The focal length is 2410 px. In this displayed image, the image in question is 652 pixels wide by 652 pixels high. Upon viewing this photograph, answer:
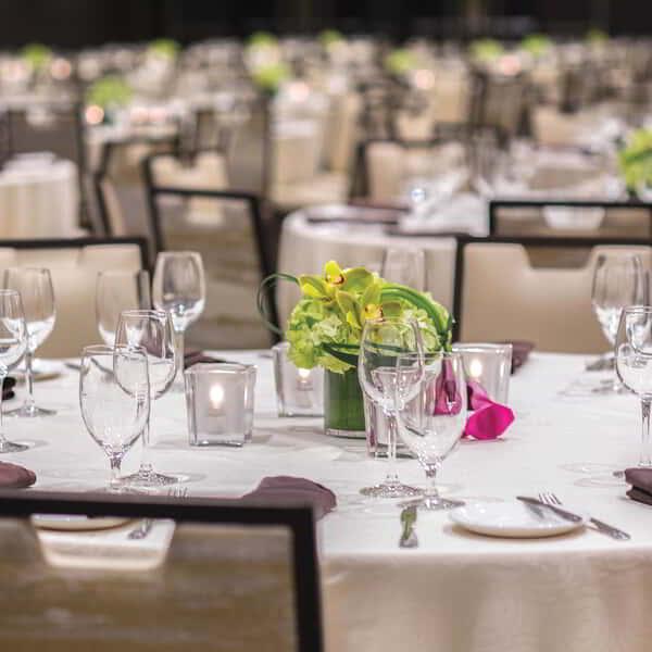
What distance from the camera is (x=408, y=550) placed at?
3.04 meters

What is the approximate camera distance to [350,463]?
12.2 feet

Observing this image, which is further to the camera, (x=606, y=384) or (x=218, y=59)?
(x=218, y=59)

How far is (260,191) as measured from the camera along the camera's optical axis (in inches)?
569

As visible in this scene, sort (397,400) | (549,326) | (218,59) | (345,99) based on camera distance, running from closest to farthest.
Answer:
(397,400), (549,326), (345,99), (218,59)

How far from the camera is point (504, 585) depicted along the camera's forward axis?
9.96 feet

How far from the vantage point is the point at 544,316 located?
6.01 metres

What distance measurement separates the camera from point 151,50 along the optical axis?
106 feet

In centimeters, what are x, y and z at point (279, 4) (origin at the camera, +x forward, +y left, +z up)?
(4372, 84, 583)

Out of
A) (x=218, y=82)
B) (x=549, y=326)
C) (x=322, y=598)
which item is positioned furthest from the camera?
(x=218, y=82)

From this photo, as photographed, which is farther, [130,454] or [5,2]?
[5,2]

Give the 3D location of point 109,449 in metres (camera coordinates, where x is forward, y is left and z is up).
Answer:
(3.38, 0.30, -0.17)

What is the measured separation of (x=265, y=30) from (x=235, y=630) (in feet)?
136

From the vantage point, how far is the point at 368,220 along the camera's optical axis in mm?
8294

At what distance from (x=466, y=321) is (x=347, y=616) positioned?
3.00 meters

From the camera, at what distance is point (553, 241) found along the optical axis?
5990 mm

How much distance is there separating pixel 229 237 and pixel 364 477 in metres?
4.64

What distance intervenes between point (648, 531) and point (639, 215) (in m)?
4.41

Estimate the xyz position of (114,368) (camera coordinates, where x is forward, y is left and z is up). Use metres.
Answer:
(3.37, 0.30, -0.06)

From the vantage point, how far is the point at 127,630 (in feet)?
8.37

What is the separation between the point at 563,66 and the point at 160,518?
26978mm

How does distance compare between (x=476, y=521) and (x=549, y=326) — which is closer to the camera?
(x=476, y=521)

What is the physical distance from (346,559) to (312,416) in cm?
119
